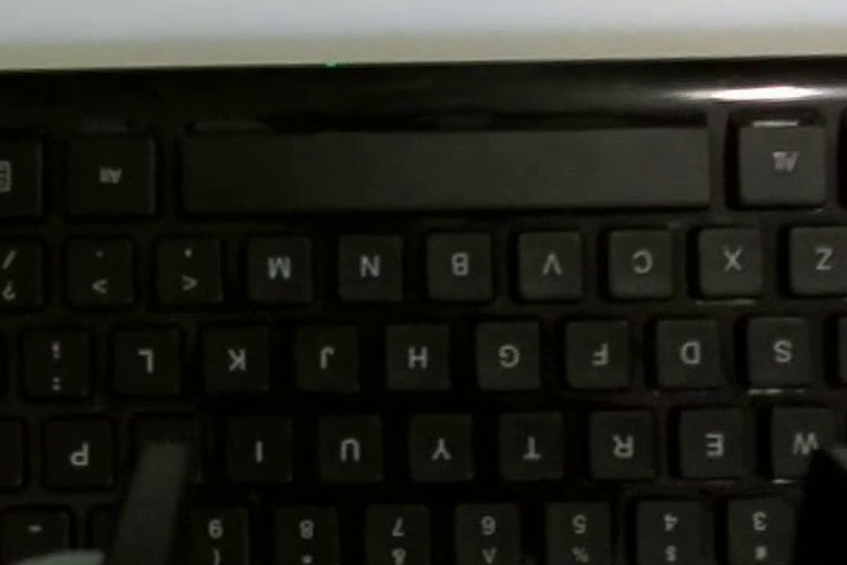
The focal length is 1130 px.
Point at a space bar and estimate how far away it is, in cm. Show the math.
Location: (613, 167)
Opposite edges: (182, 176), (708, 166)
Size in pixels = sqrt((708 - 182)^2 + (176 - 166)^2) = 526 px
Physical size: about 10.9 cm
Depth = focal length * physical size / size in pixels = 1130 * 10.9 / 526 = 23.4 cm
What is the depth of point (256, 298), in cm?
23.5
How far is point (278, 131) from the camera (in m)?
0.24
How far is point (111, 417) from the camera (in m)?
0.24
